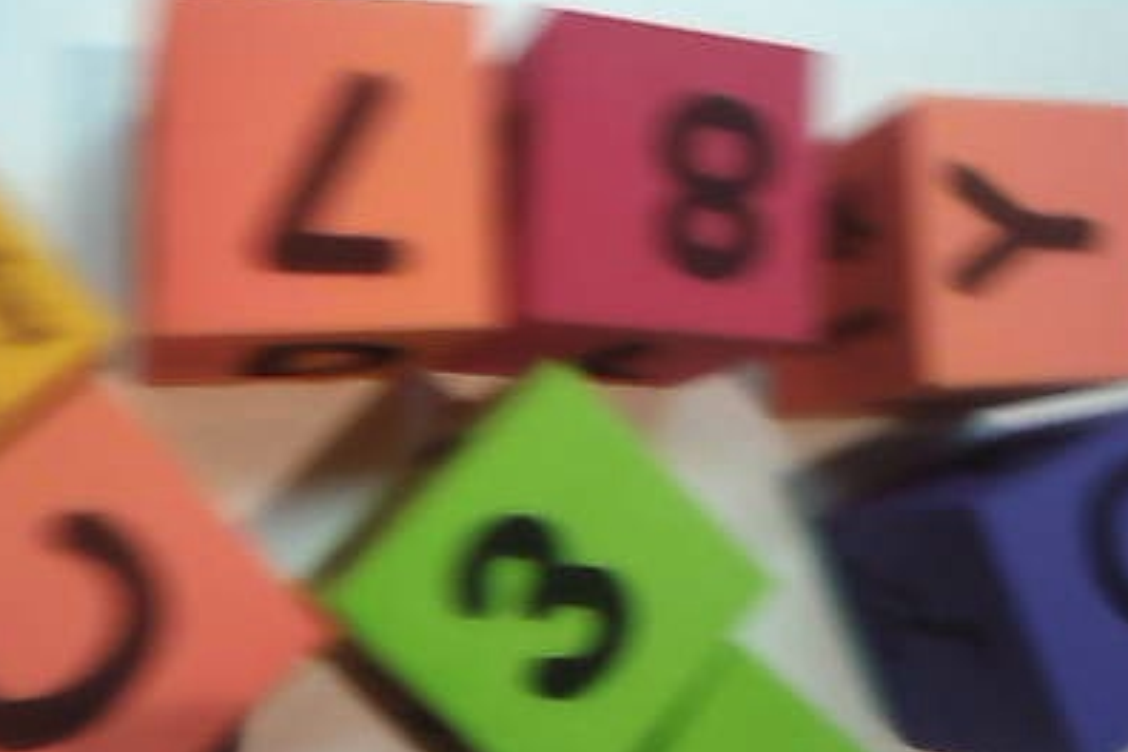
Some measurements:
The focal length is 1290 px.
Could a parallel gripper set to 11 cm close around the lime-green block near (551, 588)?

Yes.

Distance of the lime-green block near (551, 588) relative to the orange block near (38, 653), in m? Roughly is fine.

About 0.07 m.

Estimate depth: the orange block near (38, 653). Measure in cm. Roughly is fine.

About 17 cm.

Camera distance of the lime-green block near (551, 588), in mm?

About 189 mm.

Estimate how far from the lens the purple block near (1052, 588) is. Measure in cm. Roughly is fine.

About 22 cm.

